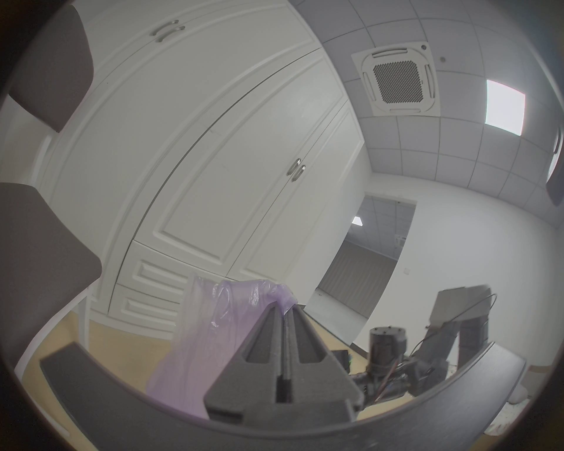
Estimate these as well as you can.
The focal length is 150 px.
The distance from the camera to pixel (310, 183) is 0.81 m.
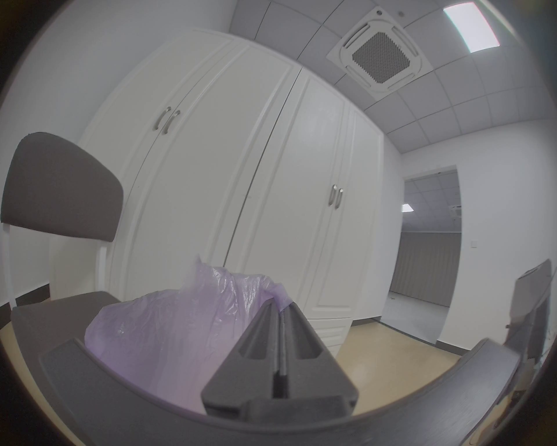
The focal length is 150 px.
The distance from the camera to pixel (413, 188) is 2.80 m.
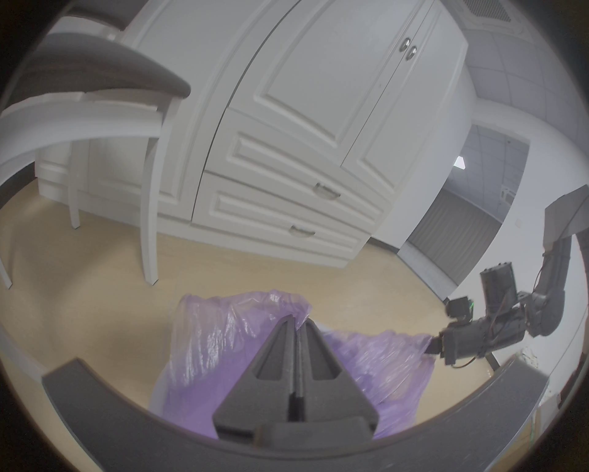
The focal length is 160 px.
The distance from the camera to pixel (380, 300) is 0.78 m.
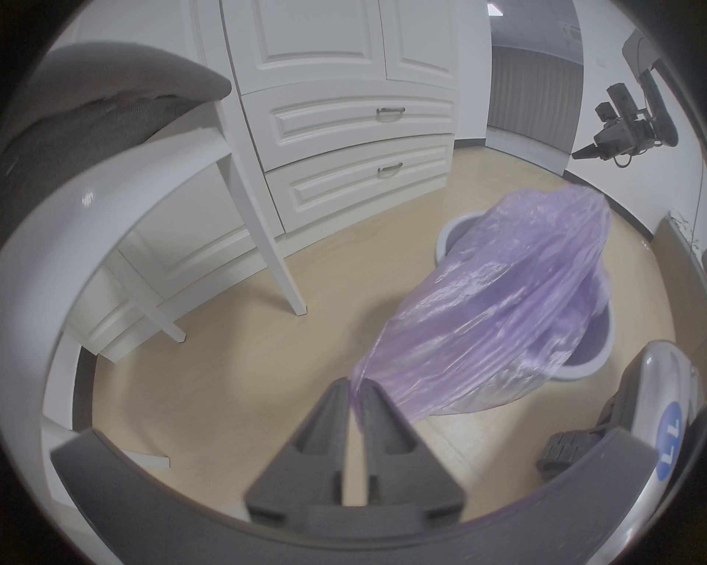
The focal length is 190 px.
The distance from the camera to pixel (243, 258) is 0.49 m.
